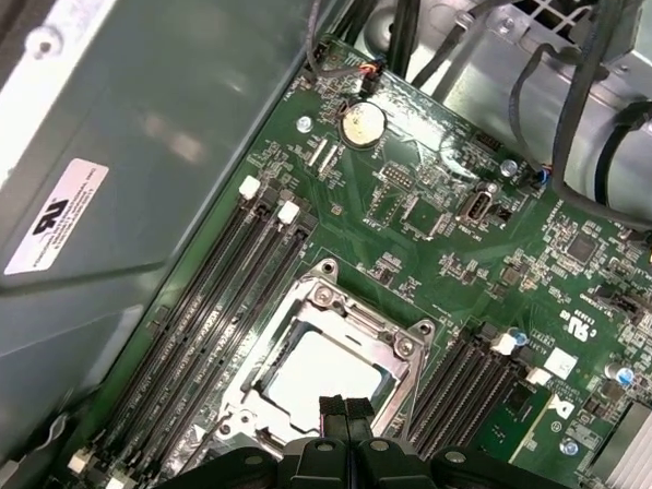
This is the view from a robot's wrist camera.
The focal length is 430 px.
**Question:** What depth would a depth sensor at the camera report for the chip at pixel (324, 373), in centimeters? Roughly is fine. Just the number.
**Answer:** 20

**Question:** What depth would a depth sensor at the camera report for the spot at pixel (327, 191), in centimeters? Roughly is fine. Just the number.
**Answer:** 21

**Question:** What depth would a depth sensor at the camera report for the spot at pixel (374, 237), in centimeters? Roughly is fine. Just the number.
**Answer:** 21

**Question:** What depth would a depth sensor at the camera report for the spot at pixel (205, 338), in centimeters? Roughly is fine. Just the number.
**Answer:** 20

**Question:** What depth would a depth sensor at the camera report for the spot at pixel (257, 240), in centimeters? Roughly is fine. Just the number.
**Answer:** 20

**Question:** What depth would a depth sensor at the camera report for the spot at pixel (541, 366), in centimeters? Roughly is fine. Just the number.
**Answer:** 21

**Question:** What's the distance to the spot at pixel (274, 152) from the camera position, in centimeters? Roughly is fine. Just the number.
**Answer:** 21

